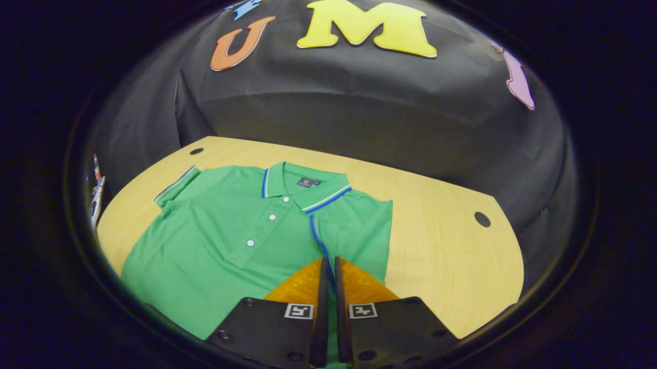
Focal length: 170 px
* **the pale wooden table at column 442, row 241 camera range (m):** 0.207
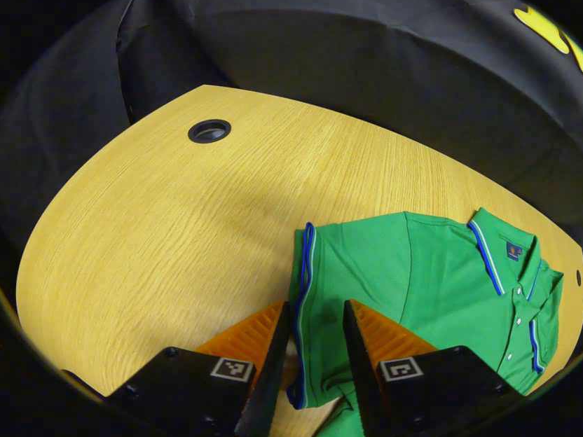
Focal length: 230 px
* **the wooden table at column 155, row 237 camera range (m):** 0.153
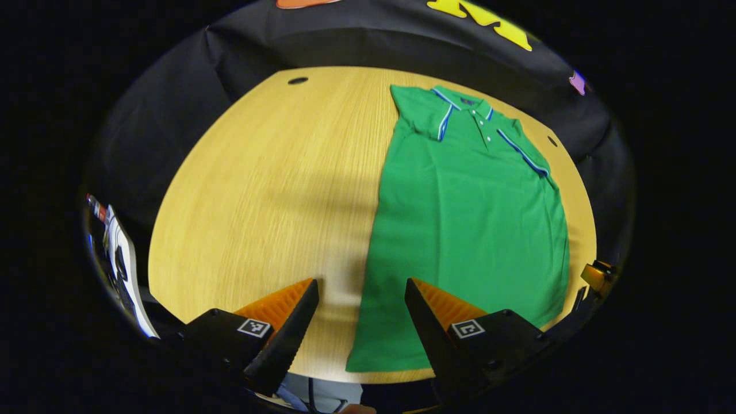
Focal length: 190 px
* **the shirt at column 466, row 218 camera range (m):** 0.181
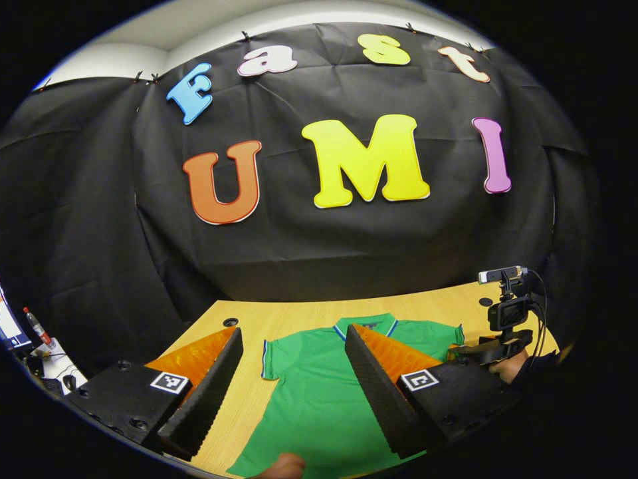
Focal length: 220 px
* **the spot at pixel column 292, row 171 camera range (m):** 0.586
